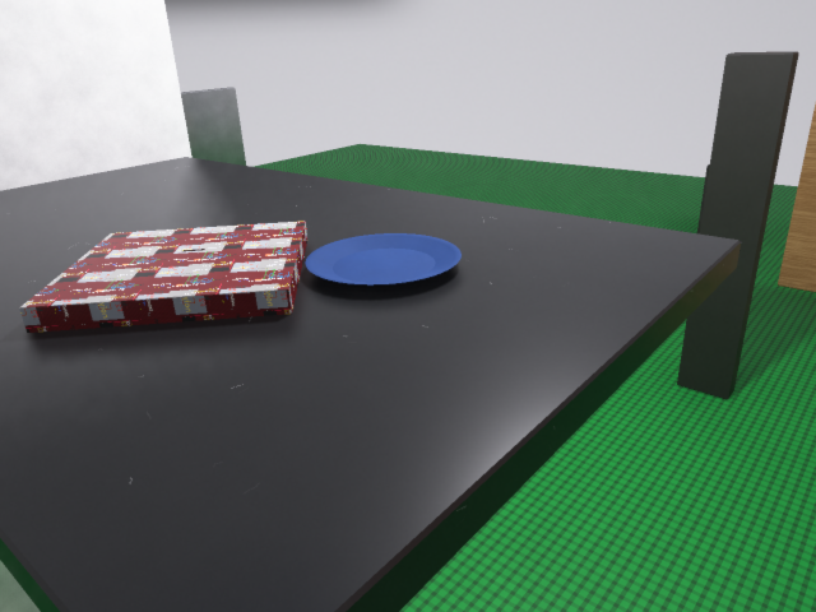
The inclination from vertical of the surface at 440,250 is 69°.
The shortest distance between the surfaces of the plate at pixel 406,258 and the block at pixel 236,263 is 0.2 in.
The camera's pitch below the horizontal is 23°.
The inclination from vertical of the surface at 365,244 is 71°.
